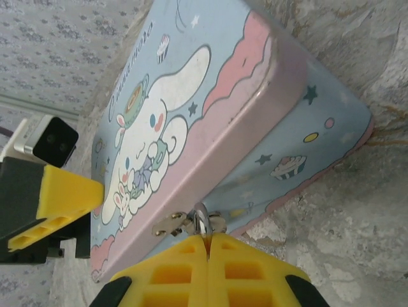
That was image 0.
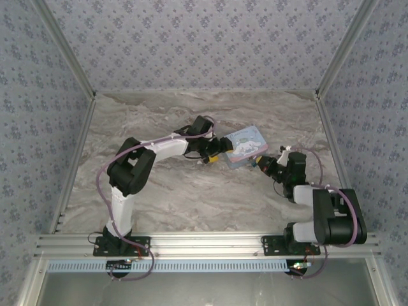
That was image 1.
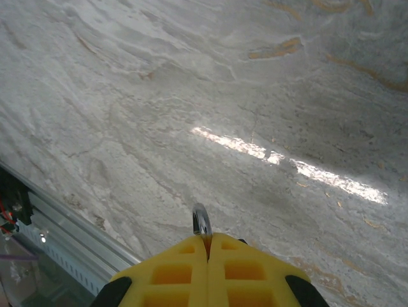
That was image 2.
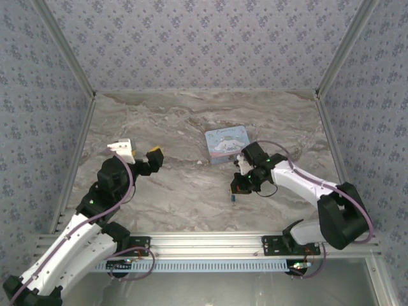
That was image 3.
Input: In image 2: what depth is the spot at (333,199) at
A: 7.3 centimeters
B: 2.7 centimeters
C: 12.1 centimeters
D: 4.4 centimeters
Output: C
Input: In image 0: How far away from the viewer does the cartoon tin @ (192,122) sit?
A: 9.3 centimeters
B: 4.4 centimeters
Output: A
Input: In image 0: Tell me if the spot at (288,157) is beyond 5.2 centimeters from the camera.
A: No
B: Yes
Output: B
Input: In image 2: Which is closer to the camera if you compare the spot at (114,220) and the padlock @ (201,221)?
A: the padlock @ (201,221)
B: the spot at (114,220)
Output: A
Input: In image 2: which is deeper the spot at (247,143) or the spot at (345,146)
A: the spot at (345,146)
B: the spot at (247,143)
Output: B
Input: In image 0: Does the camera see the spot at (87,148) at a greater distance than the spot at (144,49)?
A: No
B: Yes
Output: B
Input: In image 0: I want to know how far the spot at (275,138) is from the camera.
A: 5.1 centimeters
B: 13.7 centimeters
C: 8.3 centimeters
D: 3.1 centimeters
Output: C
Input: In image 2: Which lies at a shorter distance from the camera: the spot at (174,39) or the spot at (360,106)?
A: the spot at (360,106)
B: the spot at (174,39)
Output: A
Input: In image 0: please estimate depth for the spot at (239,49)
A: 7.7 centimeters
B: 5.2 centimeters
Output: A
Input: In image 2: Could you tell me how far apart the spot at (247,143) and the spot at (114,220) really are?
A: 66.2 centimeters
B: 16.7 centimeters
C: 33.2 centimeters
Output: B
